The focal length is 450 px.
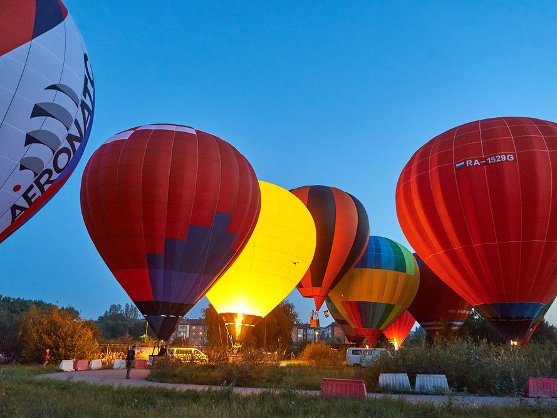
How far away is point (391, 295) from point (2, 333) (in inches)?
1099

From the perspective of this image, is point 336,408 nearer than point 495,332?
Yes

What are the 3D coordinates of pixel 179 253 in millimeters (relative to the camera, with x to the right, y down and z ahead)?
(-3896, 1750, 17898)

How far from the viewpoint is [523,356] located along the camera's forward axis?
14174 millimetres

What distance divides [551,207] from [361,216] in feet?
46.9

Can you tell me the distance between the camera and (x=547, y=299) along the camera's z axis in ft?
63.2

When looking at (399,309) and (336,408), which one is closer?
(336,408)

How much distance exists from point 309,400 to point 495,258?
12.8 meters

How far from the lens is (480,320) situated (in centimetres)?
4082

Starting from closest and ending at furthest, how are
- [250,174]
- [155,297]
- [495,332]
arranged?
1. [155,297]
2. [250,174]
3. [495,332]

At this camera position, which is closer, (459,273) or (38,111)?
(38,111)

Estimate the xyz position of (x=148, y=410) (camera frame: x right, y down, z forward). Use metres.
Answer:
(-2.41, 3.71, 8.41)

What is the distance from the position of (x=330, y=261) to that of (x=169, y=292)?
1426cm

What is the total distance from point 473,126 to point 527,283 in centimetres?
743

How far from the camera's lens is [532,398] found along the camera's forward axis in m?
10.8

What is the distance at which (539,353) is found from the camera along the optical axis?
1453cm

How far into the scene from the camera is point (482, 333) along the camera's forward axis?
1581 inches

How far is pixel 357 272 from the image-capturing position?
3350 centimetres

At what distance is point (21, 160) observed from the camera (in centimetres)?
1153

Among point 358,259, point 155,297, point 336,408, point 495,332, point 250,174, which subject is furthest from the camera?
point 495,332

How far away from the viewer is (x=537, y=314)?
19466 millimetres

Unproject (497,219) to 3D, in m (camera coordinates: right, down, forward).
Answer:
(9.18, 0.45, 18.88)

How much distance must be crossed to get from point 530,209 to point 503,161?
2.25 metres
